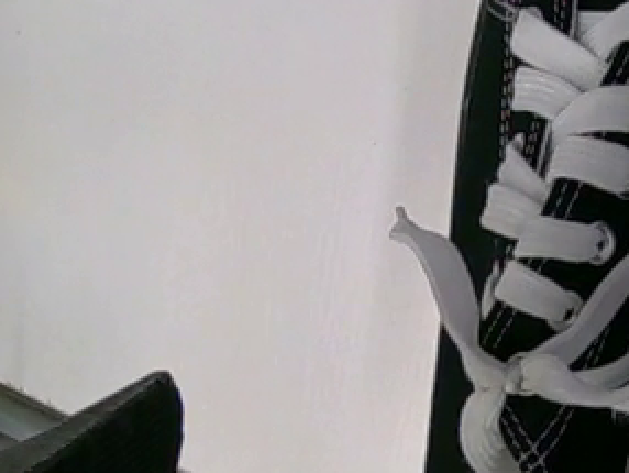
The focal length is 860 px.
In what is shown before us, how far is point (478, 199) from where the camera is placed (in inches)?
8.87

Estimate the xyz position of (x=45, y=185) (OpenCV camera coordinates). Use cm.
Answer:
(-12.0, -2.2, 41.4)

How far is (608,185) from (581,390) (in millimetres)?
46

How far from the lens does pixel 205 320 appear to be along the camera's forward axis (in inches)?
14.02

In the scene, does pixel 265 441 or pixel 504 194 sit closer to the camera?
pixel 504 194

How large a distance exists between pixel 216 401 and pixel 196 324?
3.2cm

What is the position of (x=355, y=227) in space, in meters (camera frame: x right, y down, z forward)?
(0.015, -0.003, 0.305)

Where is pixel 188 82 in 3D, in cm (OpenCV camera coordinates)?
(-4.8, -6.0, 35.1)

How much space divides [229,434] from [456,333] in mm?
191

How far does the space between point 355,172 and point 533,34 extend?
11.2 cm

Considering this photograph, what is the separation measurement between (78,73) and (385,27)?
16.0 centimetres

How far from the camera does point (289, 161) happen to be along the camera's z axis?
32.2 cm

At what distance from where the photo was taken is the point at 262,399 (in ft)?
1.117

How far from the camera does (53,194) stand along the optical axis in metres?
0.410

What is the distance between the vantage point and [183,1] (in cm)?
34.9

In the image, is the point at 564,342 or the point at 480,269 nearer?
the point at 564,342

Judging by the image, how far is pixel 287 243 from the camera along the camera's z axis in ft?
1.069

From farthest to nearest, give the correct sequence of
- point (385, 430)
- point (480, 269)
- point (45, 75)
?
point (45, 75), point (385, 430), point (480, 269)

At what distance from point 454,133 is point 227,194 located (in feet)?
0.339

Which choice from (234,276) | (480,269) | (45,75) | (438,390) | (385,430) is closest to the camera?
(480,269)

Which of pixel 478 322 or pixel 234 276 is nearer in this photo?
pixel 478 322

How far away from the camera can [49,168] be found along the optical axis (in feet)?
1.347

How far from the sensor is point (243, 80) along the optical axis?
0.333m
